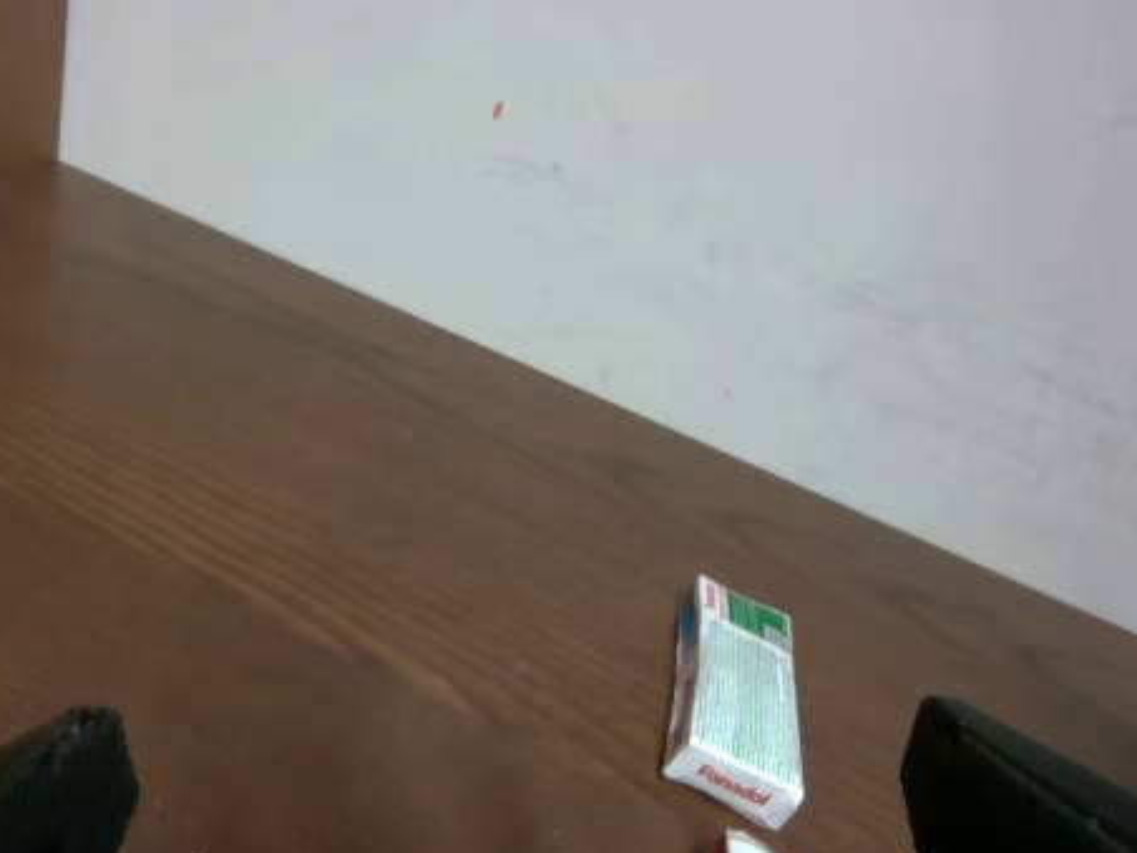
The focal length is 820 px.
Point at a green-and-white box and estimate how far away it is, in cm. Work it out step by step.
Location: (735, 725)
Edges: (676, 696), (796, 709)
Span in the image = sqrt((796 - 676)^2 + (709 - 696)^2) = 121 px
Physical span: about 5.2 cm
Depth = focal length * physical span / span in the image = 820 * 5.2 / 121 = 35.2 cm
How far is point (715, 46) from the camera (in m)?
0.52
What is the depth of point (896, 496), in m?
0.60
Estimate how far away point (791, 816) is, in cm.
33.4
